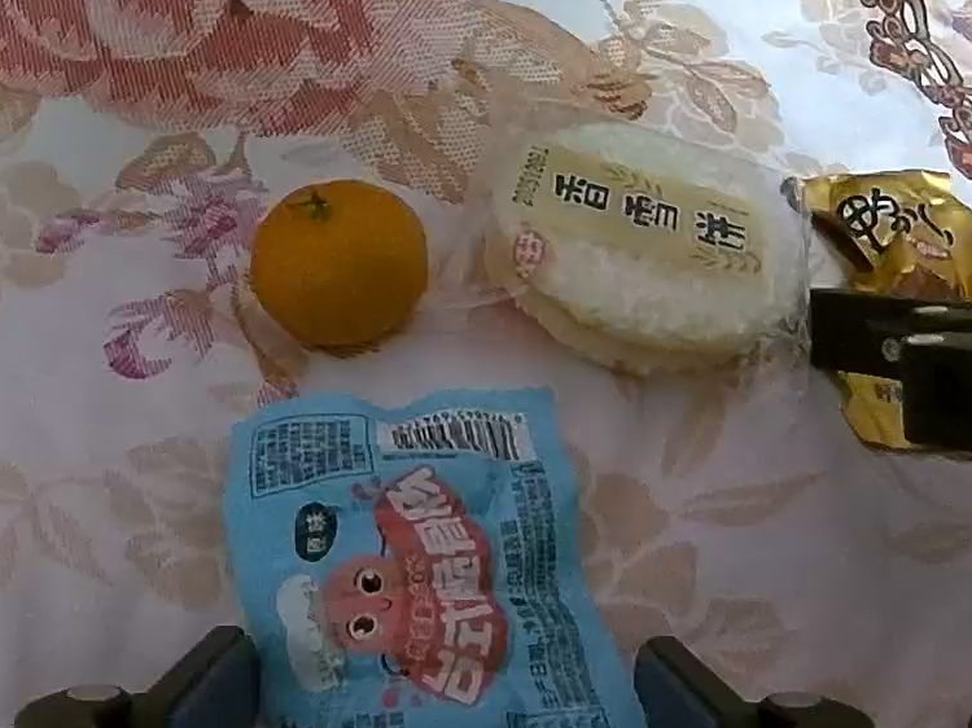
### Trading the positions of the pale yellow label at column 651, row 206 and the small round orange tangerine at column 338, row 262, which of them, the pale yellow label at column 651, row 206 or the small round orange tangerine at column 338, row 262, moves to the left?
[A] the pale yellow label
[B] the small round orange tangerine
[A]

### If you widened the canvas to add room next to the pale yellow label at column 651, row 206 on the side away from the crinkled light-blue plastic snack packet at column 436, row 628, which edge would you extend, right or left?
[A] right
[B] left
[A]

